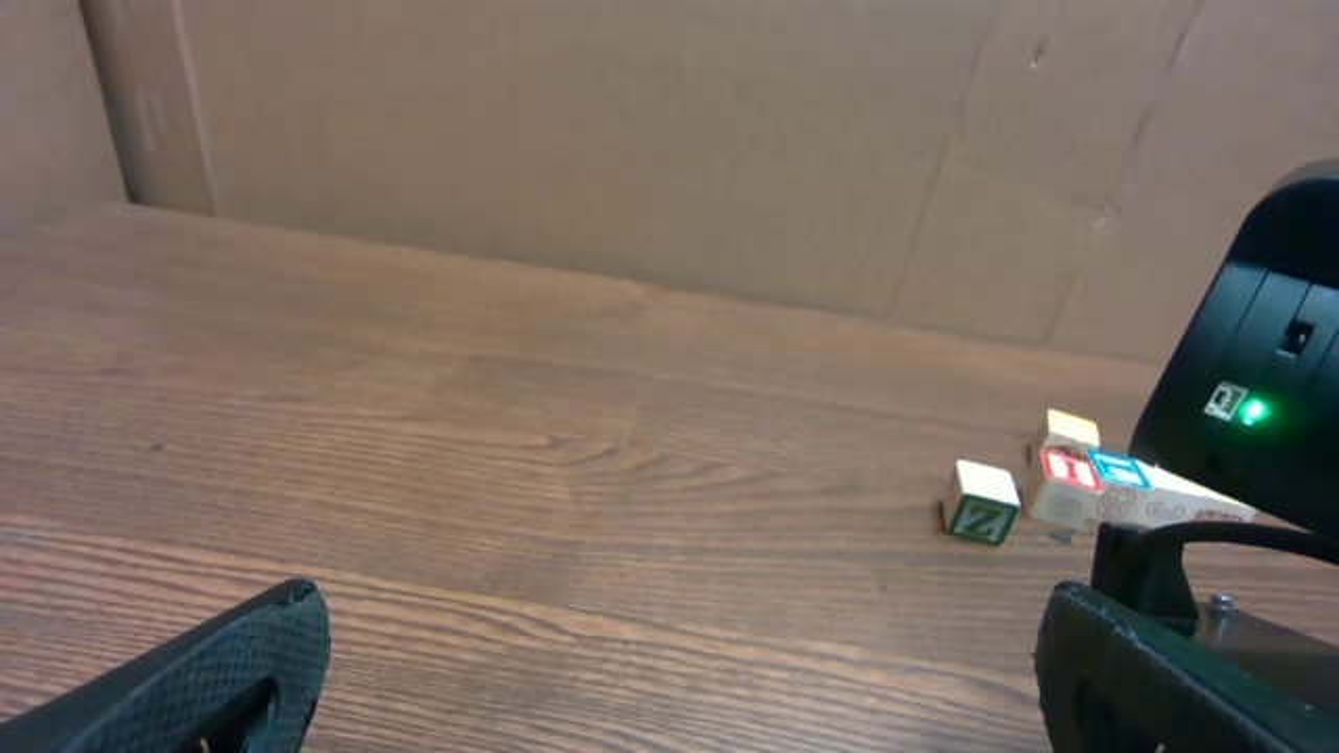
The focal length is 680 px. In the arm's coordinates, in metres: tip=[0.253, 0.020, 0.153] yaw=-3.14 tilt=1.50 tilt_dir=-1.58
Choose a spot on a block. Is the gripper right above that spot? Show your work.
Block: at (984, 505)
Where the gripper would land: below the picture
Gap right in the picture ≈ 0.189 m
Gap up in the picture ≈ 0.214 m
Picture right, in the arm's axes = (cos(yaw), sin(yaw)) = (cos(-3.14), sin(-3.14)) = (-1.000, -0.002)
Picture up, in the arm's axes = (-sin(yaw), cos(yaw)) = (0.002, -1.000)
Move = gap right × picture right + gap up × picture up = 0.189 × (-1.000, -0.002) + 0.214 × (0.002, -1.000) = (-0.189, -0.214) m
Target = tip + move = (0.253, 0.020) + (-0.189, -0.214) = (0.064, -0.194) m
Distance to move = √((-0.189)² + (-0.214)²) = 0.286 m
Lined up (within 0.02 m)? 0.286 ≥ 0.02, so no
